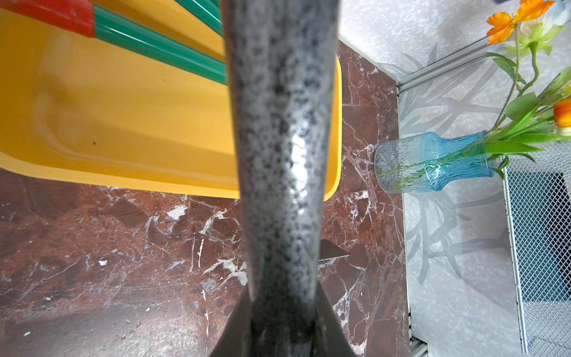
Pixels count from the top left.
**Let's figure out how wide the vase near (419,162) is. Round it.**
12 cm

